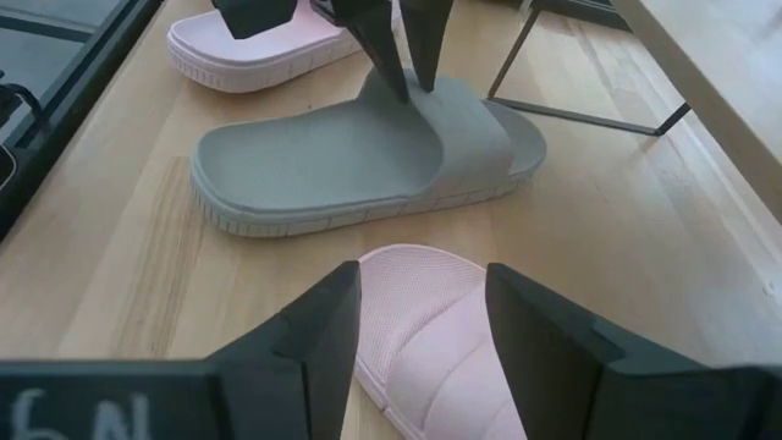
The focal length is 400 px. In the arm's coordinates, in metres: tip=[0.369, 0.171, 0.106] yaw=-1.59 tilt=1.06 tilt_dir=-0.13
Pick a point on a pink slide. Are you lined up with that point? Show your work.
Pink slide: at (430, 377)
Going straight down, the gripper lands at: (369, 396)
Offset right in the image ~ 0.021 m
Offset up in the image ~ -0.001 m
Image right, in the arm's axes = (cos(yaw), sin(yaw)) = (cos(-1.59), sin(-1.59)) = (-0.019, -1.000)
Image up, in the arm's axes = (-sin(yaw), cos(yaw)) = (1.000, -0.019)
Move = offset right * image right + offset up * image up = 0.021 * (-0.019, -1.000) + (-0.001) * (1.000, -0.019) = (-0.001, -0.021) m
Goal = tip + move = (0.369, 0.171) + (-0.001, -0.021) = (0.368, 0.150) m
Distance to move = sqrt((-0.001)**2 + (-0.021)**2) = 0.021 m
Lined up (within 0.02 m)? 0.021 >= 0.02, so no
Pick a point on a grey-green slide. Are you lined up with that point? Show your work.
Grey-green slide: at (375, 158)
Going straight down, the gripper lands at: (369, 396)
Offset right in the image ~ -0.004 m
Offset up in the image ~ 0.148 m
Image right, in the arm's axes = (cos(yaw), sin(yaw)) = (cos(-1.59), sin(-1.59)) = (-0.019, -1.000)
Image up, in the arm's axes = (-sin(yaw), cos(yaw)) = (1.000, -0.019)
Move = offset right * image right + offset up * image up = -0.004 * (-0.019, -1.000) + 0.148 * (1.000, -0.019) = (0.148, 0.001) m
Goal = tip + move = (0.369, 0.171) + (0.148, 0.001) = (0.517, 0.172) m
Distance to move = sqrt(0.148**2 + 0.001**2) = 0.148 m
Lined up (within 0.02 m)? 0.148 >= 0.02, so no
